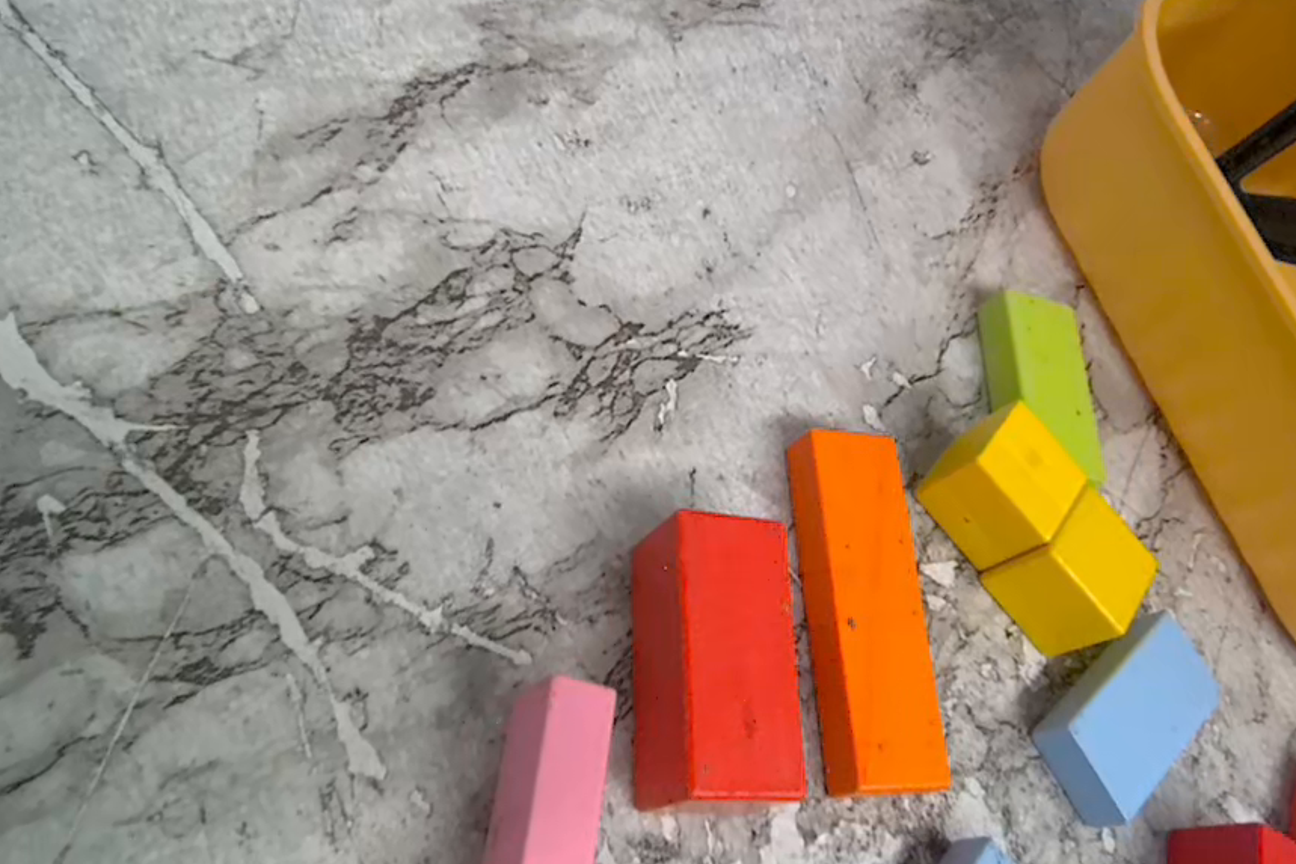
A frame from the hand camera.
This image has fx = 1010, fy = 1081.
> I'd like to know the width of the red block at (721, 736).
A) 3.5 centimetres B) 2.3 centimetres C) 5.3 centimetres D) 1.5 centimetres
A
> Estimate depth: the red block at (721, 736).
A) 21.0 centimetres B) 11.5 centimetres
A
